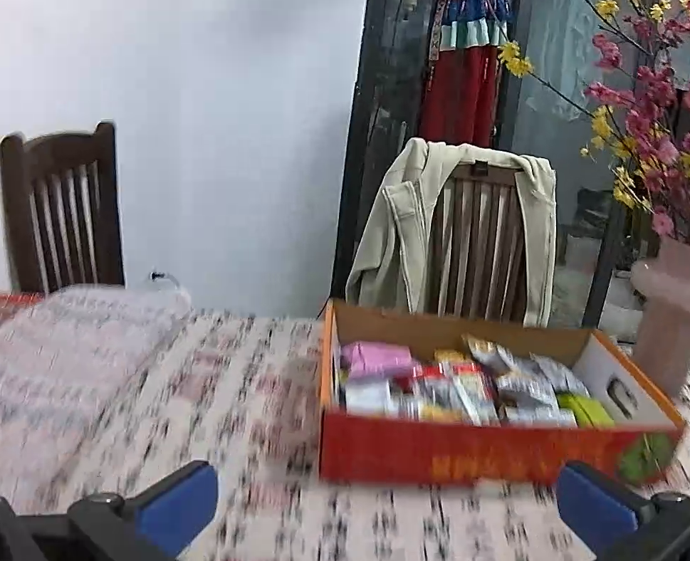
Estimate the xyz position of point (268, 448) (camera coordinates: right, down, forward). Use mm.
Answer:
(-64, 136, 416)

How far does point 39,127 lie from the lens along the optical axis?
821 mm

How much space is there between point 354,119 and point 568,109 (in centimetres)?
99.4

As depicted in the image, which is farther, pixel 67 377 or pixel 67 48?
pixel 67 48

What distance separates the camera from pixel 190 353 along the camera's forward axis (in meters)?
0.558

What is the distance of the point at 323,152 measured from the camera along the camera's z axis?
5.958 ft

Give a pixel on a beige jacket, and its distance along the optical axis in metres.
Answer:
(406, 228), 1.243 metres

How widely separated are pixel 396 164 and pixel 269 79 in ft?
2.401

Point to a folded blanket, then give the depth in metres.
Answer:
(42, 375), 0.452 metres

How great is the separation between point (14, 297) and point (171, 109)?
100.2 centimetres

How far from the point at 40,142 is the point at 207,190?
0.985m

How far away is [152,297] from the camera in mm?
670

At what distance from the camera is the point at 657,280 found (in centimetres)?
54.4

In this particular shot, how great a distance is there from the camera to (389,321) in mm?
568

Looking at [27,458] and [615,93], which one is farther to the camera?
[615,93]

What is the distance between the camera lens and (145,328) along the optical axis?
573 mm

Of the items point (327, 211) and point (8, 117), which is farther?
point (327, 211)

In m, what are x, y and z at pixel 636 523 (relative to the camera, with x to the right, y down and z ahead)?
(0.056, 0.047, 0.084)

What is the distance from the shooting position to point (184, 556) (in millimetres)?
294

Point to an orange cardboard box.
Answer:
[490,457]
